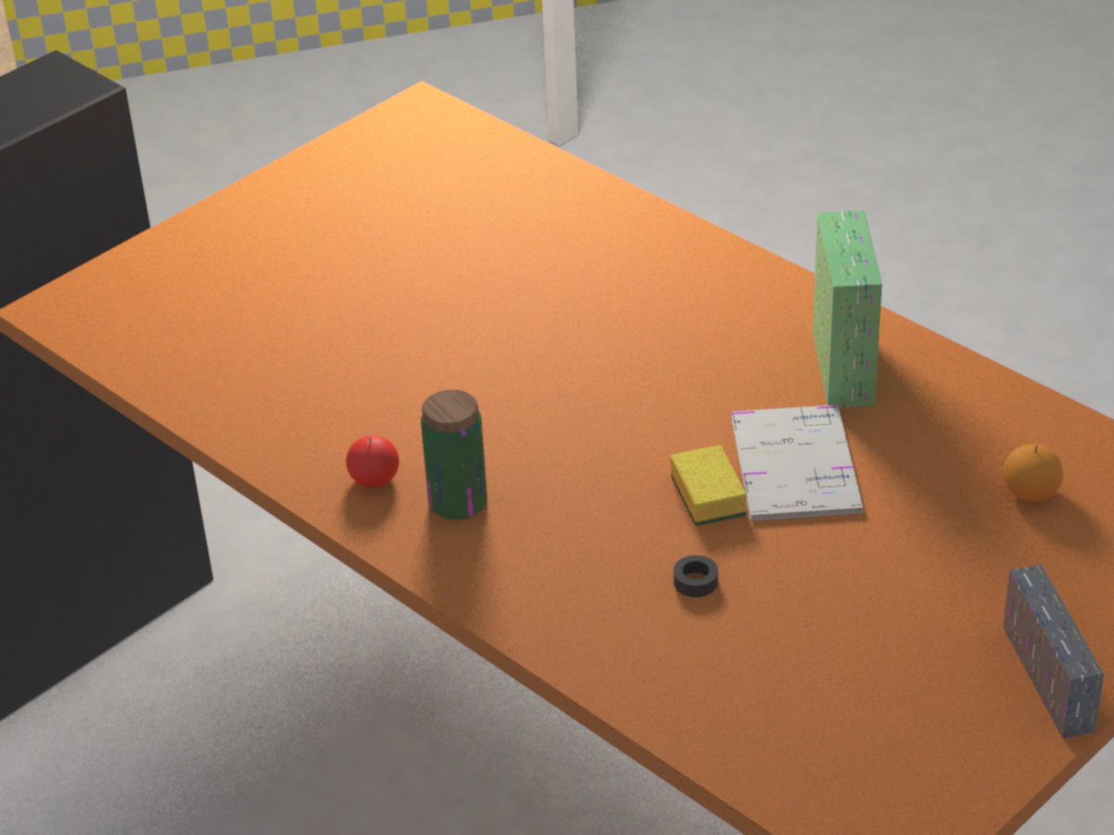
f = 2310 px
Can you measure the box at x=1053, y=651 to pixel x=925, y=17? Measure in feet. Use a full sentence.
A string stretched from the box at x=1053, y=651 to pixel x=925, y=17 would measure 10.6 feet.
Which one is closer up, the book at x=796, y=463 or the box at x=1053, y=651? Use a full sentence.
Comparing how far the book at x=796, y=463 and the box at x=1053, y=651 are from the camera, the nearer is the box.
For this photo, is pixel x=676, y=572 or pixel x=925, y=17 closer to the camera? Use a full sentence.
Measured from the camera, the closer of pixel x=676, y=572 and pixel x=925, y=17 is pixel x=676, y=572.
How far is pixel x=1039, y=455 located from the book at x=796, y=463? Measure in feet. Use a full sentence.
distance from pixel x=1039, y=455 to the book at x=796, y=463 is roughly 1.0 feet
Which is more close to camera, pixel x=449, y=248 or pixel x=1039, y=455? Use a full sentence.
Between pixel x=449, y=248 and pixel x=1039, y=455, the one that comes first in depth is pixel x=1039, y=455.
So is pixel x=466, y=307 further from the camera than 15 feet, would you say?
No
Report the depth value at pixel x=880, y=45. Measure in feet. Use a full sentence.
The estimated depth of pixel x=880, y=45 from the camera is 17.6 feet.
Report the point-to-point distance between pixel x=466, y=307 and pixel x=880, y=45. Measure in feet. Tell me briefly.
Straight-line distance, pixel x=466, y=307 to pixel x=880, y=45: 8.1 feet.
